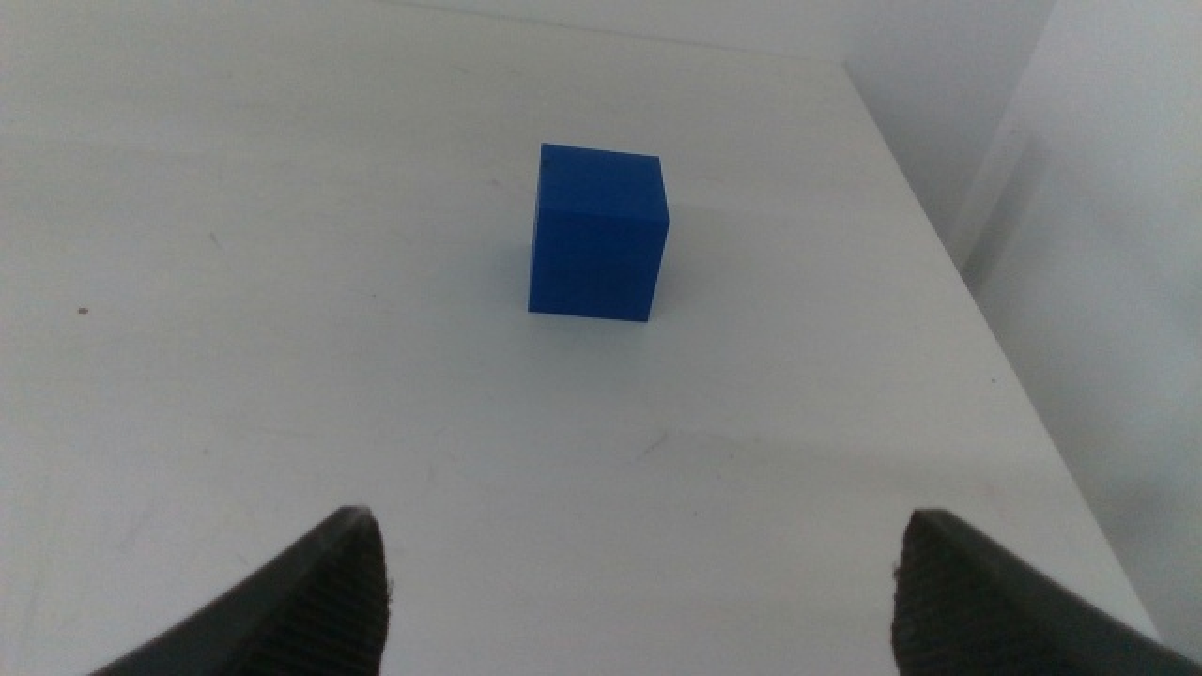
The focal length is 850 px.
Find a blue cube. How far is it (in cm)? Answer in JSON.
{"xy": [600, 237], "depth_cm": 33.0}
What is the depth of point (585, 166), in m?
0.353
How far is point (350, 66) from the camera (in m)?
0.485
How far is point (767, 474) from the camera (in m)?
0.302
